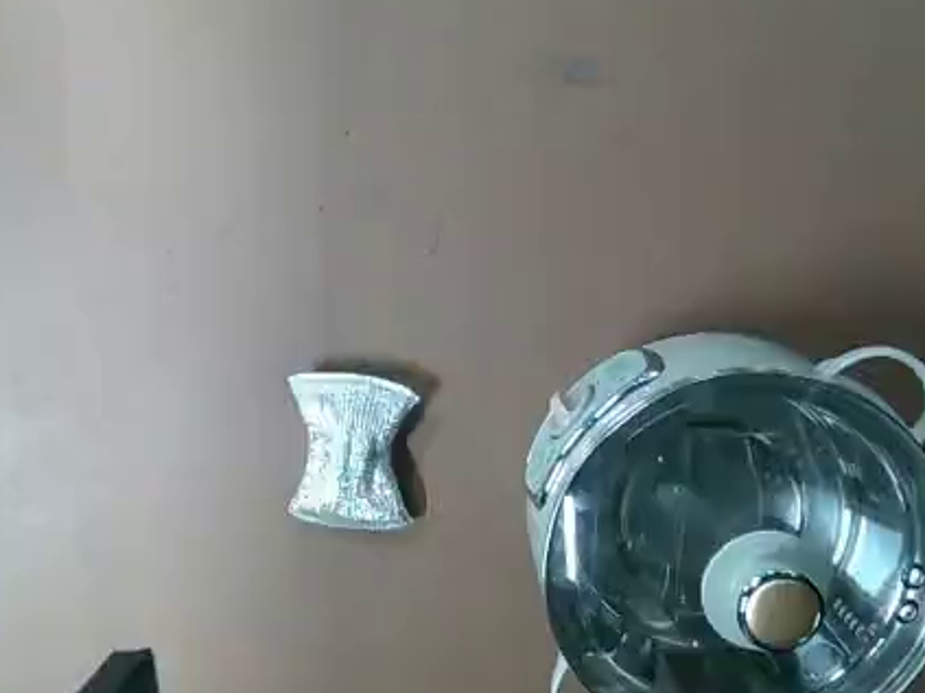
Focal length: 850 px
Q: Is the pot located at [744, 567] found on the right side of the jaws from the camera's view?
A: yes
Q: I need the approach-axis distance from the fingertips to the pot. Report lengths in cm.
A: approx. 28.4 cm
